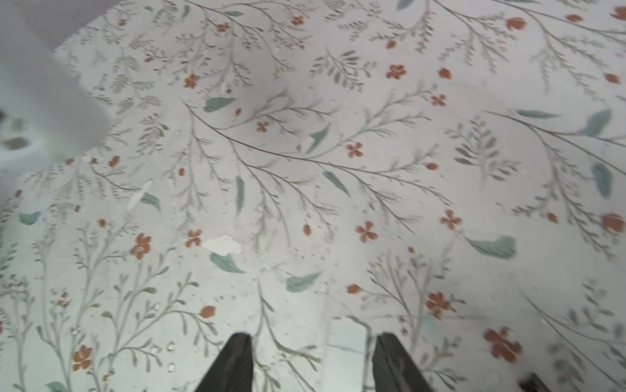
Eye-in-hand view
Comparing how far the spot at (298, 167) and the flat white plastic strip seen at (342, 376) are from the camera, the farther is the spot at (298, 167).
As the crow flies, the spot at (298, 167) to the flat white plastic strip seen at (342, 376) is 0.136 m.
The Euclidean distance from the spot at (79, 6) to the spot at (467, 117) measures 0.571 m.
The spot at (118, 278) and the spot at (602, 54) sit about 0.397 m from each other.
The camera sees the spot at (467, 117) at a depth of 0.236 m.
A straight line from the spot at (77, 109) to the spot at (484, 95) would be 0.254 m long.
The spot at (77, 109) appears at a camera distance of 0.113 m.
